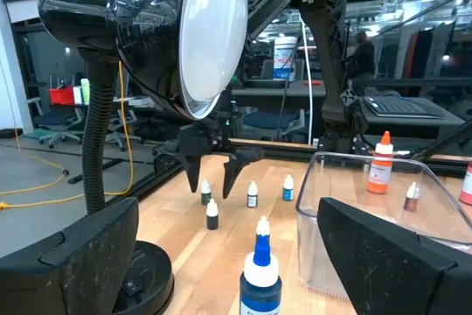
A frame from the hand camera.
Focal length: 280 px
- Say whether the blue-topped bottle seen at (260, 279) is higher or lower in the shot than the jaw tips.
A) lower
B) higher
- A
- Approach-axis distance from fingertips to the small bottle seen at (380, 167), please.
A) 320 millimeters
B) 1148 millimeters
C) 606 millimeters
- A
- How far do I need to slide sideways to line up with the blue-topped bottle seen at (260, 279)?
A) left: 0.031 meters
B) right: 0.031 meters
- B
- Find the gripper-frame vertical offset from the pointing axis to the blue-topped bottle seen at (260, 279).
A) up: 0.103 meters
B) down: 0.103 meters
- B
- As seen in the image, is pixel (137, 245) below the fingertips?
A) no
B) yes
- B
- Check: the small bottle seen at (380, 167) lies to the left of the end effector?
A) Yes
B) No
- B
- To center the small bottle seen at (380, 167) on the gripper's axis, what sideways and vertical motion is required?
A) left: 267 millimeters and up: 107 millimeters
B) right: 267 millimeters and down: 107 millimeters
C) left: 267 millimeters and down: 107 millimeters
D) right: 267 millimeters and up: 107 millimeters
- B
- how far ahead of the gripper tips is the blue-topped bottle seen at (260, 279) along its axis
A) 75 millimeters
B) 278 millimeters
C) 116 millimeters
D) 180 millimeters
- A
